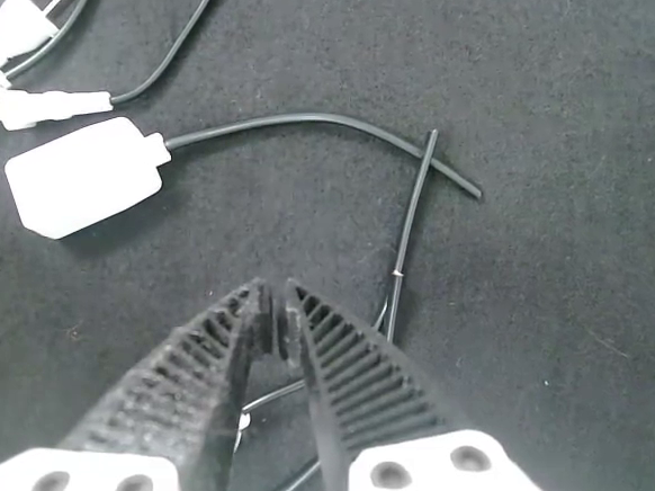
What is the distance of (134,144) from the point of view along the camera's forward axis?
7.33 inches

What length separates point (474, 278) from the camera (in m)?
0.188

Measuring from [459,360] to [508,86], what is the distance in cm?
10.4

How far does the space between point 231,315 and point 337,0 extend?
14.5 centimetres

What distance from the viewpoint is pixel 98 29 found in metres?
0.208

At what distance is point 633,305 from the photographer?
0.603 ft

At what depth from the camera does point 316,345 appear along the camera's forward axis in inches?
4.37

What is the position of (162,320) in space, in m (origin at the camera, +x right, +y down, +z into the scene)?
(-0.062, 0.028, 0.191)

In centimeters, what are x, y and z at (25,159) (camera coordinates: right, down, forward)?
(-11.1, -3.2, 18.4)

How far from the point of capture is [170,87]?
20.3 centimetres

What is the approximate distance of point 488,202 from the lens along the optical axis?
7.50 inches

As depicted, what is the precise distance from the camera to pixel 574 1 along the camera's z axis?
198 mm

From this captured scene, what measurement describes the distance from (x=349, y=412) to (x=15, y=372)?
0.158 metres

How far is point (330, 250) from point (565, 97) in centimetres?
10.5

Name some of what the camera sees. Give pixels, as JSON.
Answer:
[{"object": "black cord", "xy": [315, 117]}]
